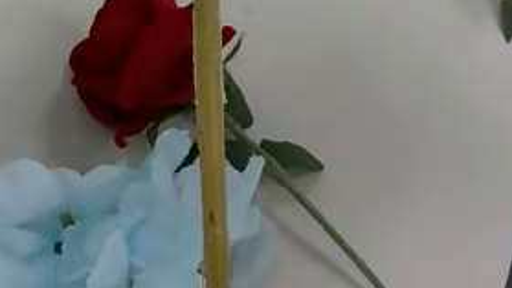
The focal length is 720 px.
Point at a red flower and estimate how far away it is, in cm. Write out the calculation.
Position in the image: (138, 57)
Edge pixels: (96, 17), (184, 105)
Size in pixels = √((184 − 96)² + (105 − 17)²) = 124 px
Actual size ≈ 6.3 cm
Distance = focal length × actual size / size in pixels = 720 × 6.3 / 124 = 36.6 cm
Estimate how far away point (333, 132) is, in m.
0.51
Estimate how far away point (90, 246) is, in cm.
26.4
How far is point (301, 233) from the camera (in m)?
0.46
